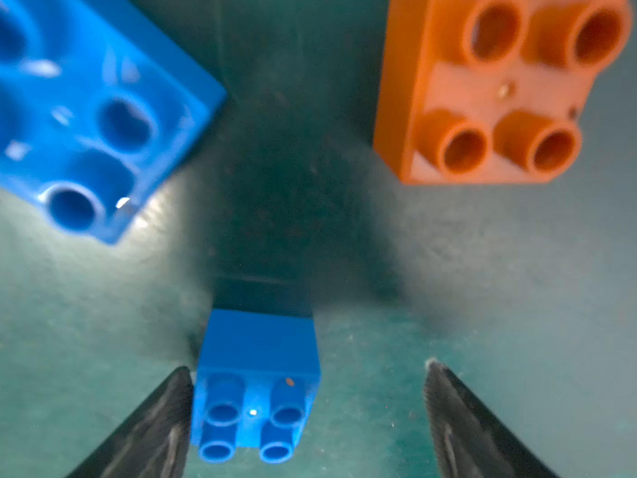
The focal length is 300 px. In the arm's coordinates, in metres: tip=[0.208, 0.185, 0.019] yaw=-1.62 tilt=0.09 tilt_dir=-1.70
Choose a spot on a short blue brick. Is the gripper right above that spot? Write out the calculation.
Short blue brick: at (255, 387)
Where the gripper would land: (305, 385)
Error right in the image ≈ -0.014 m
Error up in the image ≈ 0.014 m
Image right, in the arm's axes = (cos(yaw), sin(yaw)) = (cos(-1.62), sin(-1.62)) = (-0.049, -0.999)
Image up, in the arm's axes = (-sin(yaw), cos(yaw)) = (0.999, -0.049)
Move = error right · image right + error up · image up = -0.014 · (-0.049, -0.999) + 0.014 · (0.999, -0.049) = (0.015, 0.013) m
Target = tip + move = (0.208, 0.185) + (0.015, 0.013) = (0.223, 0.198) m
Length of the move = √(0.015² + 0.013²) = 0.01985 m
Lined up (within 0.02 m)? 0.01985 < 0.02, so yes
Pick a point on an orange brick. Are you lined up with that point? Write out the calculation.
Orange brick: at (496, 74)
Where the gripper would land: (305, 385)
Error right in the image ≈ 0.032 m
Error up in the image ≈ 0.085 m
Image right, in the arm's axes = (cos(yaw), sin(yaw)) = (cos(-1.62), sin(-1.62)) = (-0.049, -0.999)
Image up, in the arm's axes = (-sin(yaw), cos(yaw)) = (0.999, -0.049)
Move = error right · image right + error up · image up = 0.032 · (-0.049, -0.999) + 0.085 · (0.999, -0.049) = (0.083, -0.036) m
Target = tip + move = (0.208, 0.185) + (0.083, -0.036) = (0.291, 0.149) m
Length of the move = √(0.083² + (-0.036)²) = 0.090 m
Lined up (within 0.02 m)? 0.090 ≥ 0.02, so no
